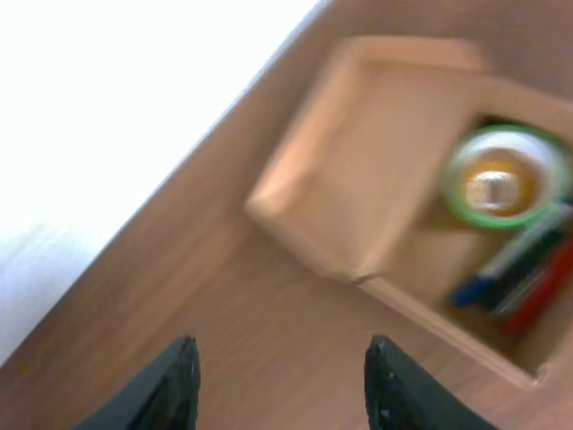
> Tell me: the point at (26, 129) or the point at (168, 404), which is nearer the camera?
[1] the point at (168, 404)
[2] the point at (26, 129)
[1] the point at (168, 404)
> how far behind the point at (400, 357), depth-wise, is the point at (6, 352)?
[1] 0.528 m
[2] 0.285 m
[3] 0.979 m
[1] 0.528 m
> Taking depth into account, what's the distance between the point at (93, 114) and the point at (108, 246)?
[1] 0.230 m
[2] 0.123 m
[1] 0.230 m
